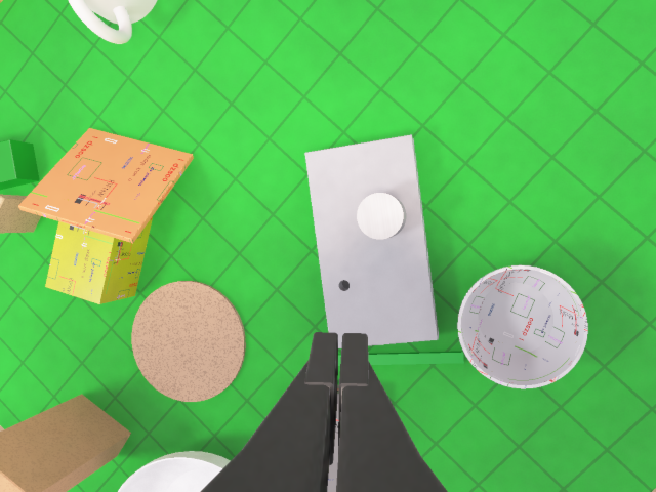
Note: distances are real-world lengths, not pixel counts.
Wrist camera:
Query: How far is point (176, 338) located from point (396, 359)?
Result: Approx. 186mm.
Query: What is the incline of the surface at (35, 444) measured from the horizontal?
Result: Approx. 90 degrees.
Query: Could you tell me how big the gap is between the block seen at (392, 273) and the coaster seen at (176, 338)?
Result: Approx. 76mm.
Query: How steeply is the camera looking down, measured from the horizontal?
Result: Approx. 77 degrees.
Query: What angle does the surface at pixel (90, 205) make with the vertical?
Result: Approx. 48 degrees.
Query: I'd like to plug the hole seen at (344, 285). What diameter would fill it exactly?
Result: Approx. 8mm.
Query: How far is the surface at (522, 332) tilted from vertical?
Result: Approx. 90 degrees.
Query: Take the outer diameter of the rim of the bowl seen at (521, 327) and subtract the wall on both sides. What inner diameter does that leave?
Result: Approx. 79mm.
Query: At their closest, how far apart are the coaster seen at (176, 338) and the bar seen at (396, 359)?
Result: Approx. 79mm.
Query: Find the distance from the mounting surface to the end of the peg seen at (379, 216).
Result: Approx. 26mm.
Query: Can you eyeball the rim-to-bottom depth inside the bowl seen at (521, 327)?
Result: Approx. 37mm.
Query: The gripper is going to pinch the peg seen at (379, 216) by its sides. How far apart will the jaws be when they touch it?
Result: Approx. 33mm.
